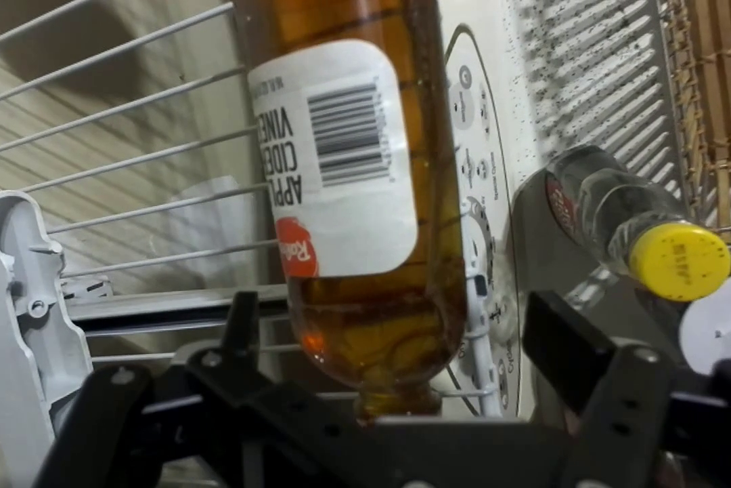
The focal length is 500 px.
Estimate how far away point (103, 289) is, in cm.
41.9
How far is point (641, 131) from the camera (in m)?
0.417
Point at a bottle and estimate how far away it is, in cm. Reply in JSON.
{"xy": [347, 73], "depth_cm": 13.4}
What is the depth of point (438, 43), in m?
0.154
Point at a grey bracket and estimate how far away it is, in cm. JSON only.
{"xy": [28, 343], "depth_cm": 26.8}
